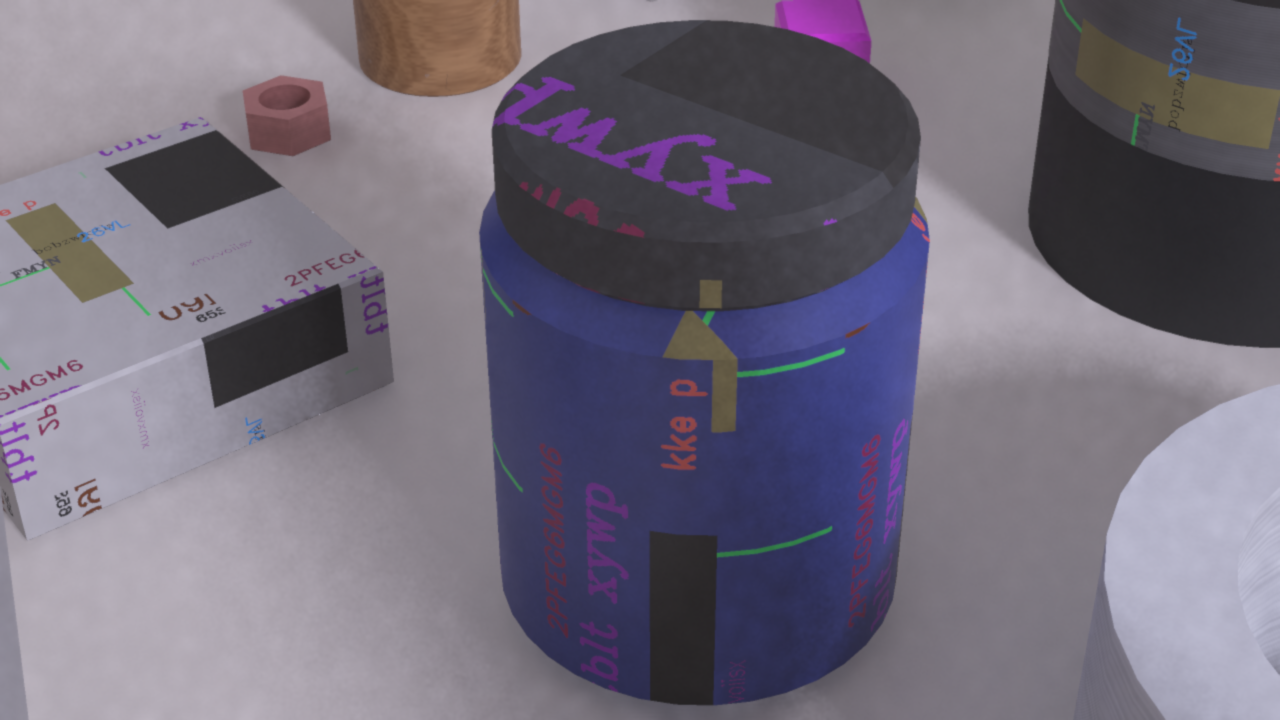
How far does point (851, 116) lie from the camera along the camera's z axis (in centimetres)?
29.5

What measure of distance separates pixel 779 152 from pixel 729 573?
66 millimetres

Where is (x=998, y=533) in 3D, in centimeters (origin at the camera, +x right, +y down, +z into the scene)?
(6.6, 3.2, 36.4)

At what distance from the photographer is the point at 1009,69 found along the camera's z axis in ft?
1.657

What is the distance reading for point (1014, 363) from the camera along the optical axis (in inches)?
15.96

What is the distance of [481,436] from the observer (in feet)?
1.271

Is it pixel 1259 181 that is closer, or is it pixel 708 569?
pixel 708 569

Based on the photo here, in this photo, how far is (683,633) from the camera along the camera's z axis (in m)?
0.313

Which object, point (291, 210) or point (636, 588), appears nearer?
point (636, 588)

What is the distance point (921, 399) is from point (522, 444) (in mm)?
115

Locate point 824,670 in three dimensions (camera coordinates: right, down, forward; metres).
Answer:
(0.030, 0.051, 0.326)

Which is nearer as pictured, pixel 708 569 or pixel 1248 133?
pixel 708 569

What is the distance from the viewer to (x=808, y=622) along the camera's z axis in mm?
317

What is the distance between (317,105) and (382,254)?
0.053 m

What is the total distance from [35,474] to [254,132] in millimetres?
138

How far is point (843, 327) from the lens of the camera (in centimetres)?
28.5

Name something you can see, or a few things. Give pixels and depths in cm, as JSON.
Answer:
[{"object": "jar", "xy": [702, 355], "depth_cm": 28.0}]

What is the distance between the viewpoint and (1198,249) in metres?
0.400
